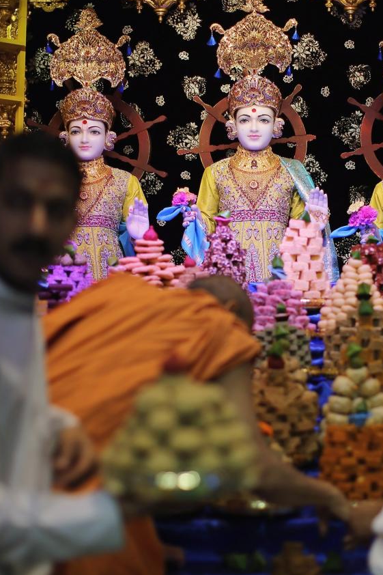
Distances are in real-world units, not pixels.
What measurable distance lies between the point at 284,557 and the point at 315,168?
5.46 metres

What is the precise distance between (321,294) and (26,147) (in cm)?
427

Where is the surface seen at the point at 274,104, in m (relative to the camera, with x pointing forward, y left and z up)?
(7.50, -0.48, 1.07)

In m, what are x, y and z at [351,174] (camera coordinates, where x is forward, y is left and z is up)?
(8.44, -1.06, 0.75)

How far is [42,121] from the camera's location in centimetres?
839

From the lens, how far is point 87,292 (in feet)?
8.78

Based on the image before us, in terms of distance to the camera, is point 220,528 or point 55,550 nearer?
point 55,550

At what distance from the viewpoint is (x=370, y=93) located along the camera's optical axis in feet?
27.9

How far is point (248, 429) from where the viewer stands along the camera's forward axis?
7.27 ft

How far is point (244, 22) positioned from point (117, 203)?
1.47 metres

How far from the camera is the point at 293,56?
8484mm

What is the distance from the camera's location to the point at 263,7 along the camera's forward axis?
27.1 feet

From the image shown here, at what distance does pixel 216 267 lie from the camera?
6330mm

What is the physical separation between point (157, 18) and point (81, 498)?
7.09 m

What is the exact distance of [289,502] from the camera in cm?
274

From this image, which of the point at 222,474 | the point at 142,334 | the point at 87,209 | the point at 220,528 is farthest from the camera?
the point at 87,209

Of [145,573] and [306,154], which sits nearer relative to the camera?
[145,573]

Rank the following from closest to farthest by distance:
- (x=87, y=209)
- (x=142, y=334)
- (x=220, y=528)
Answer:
(x=142, y=334), (x=220, y=528), (x=87, y=209)

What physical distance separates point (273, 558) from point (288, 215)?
4239 mm

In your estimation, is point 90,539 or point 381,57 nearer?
point 90,539

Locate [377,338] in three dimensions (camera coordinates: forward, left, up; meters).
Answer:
(4.82, -0.70, -0.19)

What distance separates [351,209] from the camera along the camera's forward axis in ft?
24.6

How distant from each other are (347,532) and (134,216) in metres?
4.52
